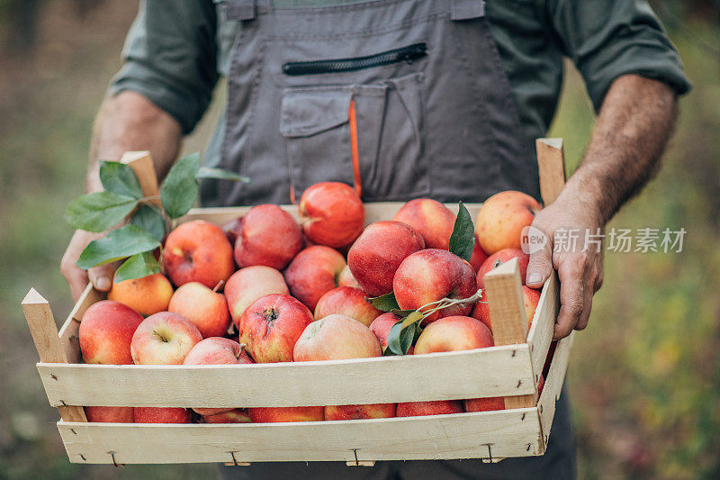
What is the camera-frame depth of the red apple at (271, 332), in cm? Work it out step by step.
Edge pixels: (240, 321), (313, 320)
Actual span parallel to the image plane ≈ 7.6 cm
Span in pixels = √((313 - 240)² + (321 - 320)²) = 73 px
Focal length ≈ 2680 px
Distance from the camera = focal length · actual span / span in pixels = 2680 · 7.6 / 73 = 279.0 cm
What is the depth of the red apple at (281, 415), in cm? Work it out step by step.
Edge pixels: (249, 415), (324, 413)
Actual span parallel to the image plane ≈ 7.7 cm
Span in pixels = √((324 - 249)² + (415 - 413)²) = 75 px
Distance from the camera = focal length · actual span / span in pixels = 2680 · 7.7 / 75 = 275.1 cm
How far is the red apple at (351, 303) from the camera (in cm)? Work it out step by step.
Edge pixels: (315, 305), (381, 313)
Actual span parallel to the image plane ≈ 6.9 cm
Span in pixels = √((381 - 315)² + (313 - 305)²) = 66 px
Distance from the camera = focal length · actual span / span in pixels = 2680 · 6.9 / 66 = 280.2 cm
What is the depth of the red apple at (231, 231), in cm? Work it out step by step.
Edge pixels: (232, 219), (232, 245)
Actual span parallel to the image plane ≈ 2.8 cm
Span in pixels = 245 - 219 = 26 px
Distance from the camera = focal length · actual span / span in pixels = 2680 · 2.8 / 26 = 288.6 cm
